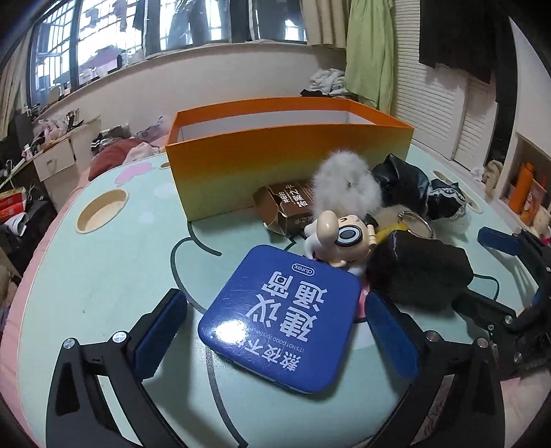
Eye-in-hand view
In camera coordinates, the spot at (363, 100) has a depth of 1024 millimeters.
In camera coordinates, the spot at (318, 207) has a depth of 120 millimeters.
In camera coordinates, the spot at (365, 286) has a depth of 113 millimeters.
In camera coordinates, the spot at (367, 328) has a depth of 100 millimeters.
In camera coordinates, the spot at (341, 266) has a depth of 106 millimeters.
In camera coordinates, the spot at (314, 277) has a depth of 100 millimeters.
